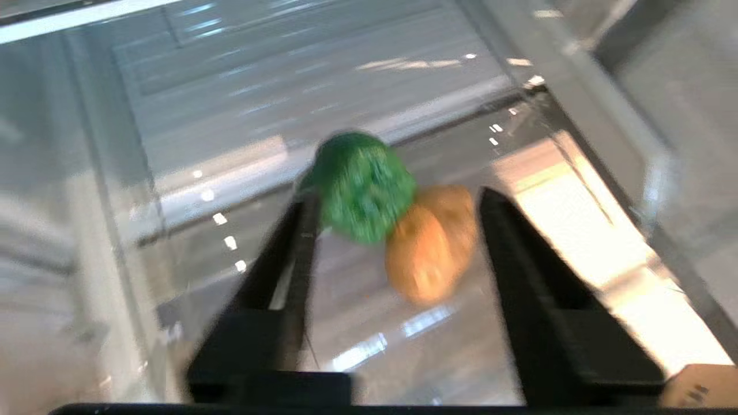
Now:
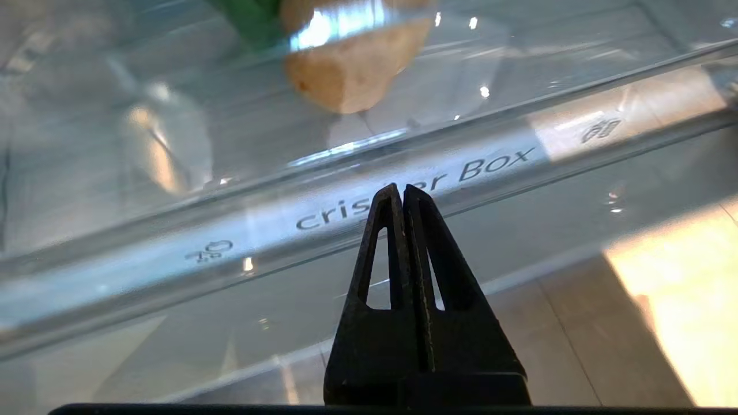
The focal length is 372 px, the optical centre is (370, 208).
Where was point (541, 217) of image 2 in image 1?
[435, 157]
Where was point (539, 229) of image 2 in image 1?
[434, 164]
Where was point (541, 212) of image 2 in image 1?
[435, 154]
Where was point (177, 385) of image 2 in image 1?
[251, 256]
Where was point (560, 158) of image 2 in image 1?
[443, 124]
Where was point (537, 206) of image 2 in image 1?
[433, 151]
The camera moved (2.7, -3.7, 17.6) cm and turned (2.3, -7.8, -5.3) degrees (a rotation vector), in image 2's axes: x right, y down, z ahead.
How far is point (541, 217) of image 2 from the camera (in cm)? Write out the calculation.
Match in image 1: (435, 157)
Lens distortion: small
With the camera's turn undone = (435, 157) rotated by (-2.3, 7.8, 5.3) degrees = (492, 179)
Parallax in x = 492 - 541 = -49 px
Pixels from centre = 492 - 370 = 122 px
Depth = (focal length · move right - pixels from centre · move ahead) / parallax = (372 · 2.7 - 122 · 17.6) / (-49) = (1004.4 - 2147.2) / (-49) = -1142.8 / (-49) = 23.3 cm
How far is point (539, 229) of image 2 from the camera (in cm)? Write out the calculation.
Match in image 1: (434, 164)
Lens distortion: small
With the camera's turn undone = (434, 164) rotated by (-2.3, 7.8, 5.3) degrees = (491, 187)
Parallax in x = 491 - 539 = -48 px
Pixels from centre = 491 - 370 = 121 px
Depth = (focal length · move right - pixels from centre · move ahead) / parallax = (372 · 2.7 - 121 · 17.6) / (-48) = (1004.4 - 2129.6) / (-48) = -1125.2 / (-48) = 23.4 cm
